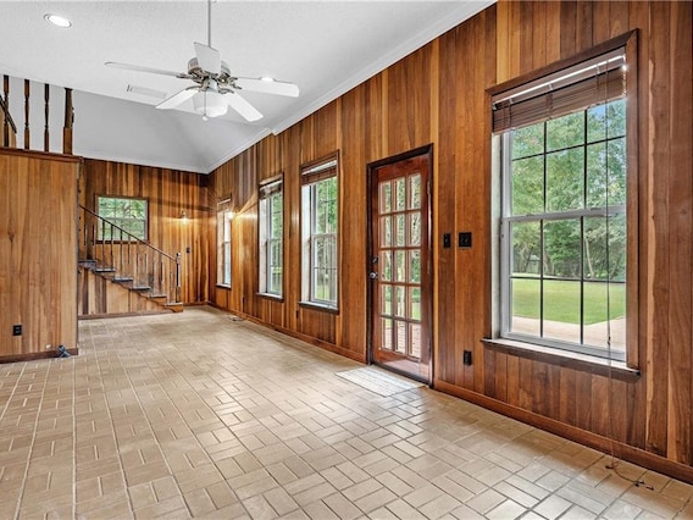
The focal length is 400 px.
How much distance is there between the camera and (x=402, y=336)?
402 centimetres

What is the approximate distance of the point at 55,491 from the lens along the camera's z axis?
2.06 meters

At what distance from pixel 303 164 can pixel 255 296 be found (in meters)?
2.66

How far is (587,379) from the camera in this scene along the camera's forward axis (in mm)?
2456

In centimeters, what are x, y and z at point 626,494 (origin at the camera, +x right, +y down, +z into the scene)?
(142, 119, 197)

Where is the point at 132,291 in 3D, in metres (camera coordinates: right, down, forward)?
(-4.40, 0.64, 8.28)

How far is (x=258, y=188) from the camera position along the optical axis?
702 cm

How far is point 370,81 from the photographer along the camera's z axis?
439 centimetres

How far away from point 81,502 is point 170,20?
3.63 metres

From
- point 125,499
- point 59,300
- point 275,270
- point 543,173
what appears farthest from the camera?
point 275,270

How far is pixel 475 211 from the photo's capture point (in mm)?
3194

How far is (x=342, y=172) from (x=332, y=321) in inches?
73.0

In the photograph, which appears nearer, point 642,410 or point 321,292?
point 642,410

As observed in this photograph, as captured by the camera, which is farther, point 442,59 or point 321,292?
point 321,292

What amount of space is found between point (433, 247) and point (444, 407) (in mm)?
1358

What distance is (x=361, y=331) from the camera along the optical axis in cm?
449

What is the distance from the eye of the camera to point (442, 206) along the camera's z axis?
11.5 ft

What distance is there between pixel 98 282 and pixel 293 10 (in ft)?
23.0

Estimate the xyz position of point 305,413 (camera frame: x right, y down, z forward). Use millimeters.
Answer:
(-312, 1178, 3059)

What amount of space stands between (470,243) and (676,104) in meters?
1.54

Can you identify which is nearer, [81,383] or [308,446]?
[308,446]

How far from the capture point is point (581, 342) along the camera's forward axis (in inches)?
103

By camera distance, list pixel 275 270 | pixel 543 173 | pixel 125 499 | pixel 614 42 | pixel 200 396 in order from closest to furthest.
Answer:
pixel 125 499 < pixel 614 42 < pixel 543 173 < pixel 200 396 < pixel 275 270
